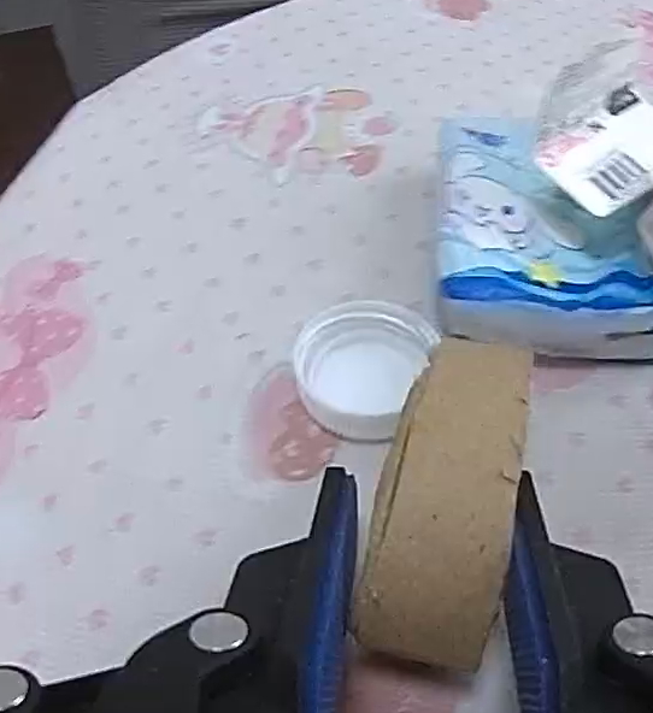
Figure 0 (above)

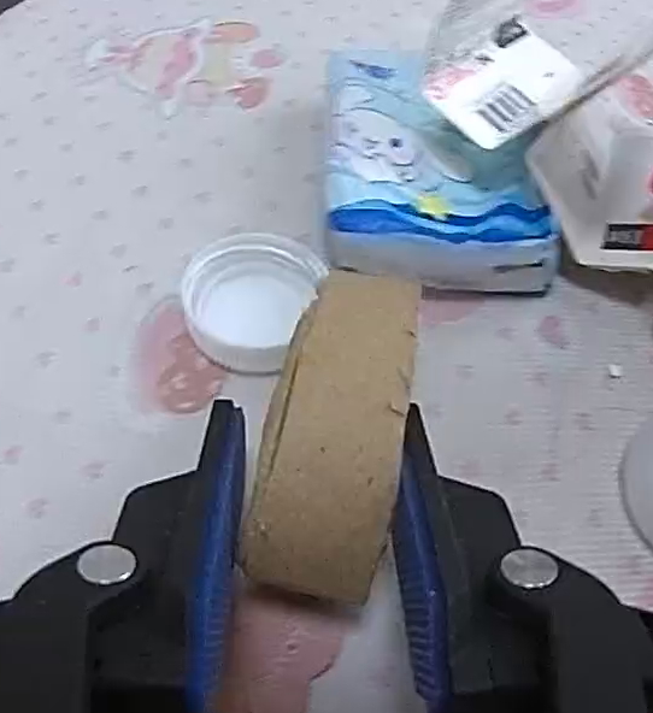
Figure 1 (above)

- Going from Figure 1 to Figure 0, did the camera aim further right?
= no
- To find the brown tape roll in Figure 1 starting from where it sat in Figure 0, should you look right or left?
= left
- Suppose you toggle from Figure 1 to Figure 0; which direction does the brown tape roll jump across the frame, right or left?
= right
